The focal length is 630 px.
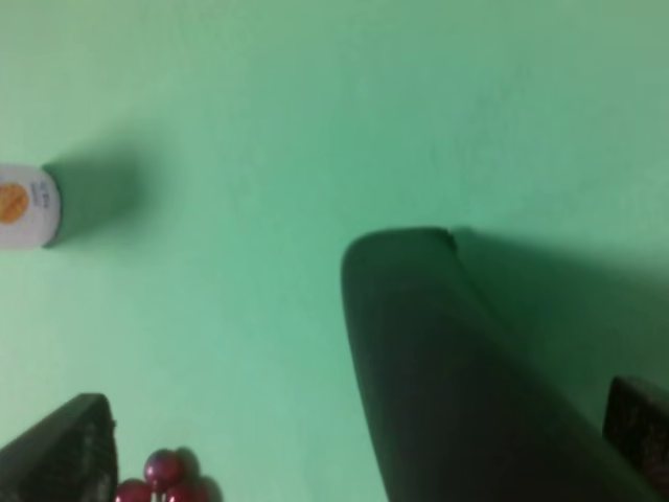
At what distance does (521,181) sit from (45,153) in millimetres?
296

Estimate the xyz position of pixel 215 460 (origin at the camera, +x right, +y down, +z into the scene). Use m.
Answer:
(-0.054, 0.096, 0.293)

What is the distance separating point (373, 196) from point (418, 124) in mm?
32

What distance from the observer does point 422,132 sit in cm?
22.9

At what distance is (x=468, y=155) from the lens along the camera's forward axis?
0.218 m

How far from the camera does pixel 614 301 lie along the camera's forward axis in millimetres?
190

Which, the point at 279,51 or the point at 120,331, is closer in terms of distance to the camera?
the point at 279,51

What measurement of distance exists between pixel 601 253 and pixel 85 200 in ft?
0.917

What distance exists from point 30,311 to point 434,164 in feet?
0.949

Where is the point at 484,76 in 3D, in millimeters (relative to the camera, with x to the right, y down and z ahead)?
(52, -60, 215)

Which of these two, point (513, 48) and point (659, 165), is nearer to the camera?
point (659, 165)

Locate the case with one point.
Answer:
[450, 378]

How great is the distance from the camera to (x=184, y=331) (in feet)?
1.012

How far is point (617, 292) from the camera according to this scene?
190 millimetres

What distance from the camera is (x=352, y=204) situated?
0.248 metres

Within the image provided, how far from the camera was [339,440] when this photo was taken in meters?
0.251

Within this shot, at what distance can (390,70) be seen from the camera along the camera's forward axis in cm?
23.8

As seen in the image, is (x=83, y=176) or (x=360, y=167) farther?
(x=83, y=176)
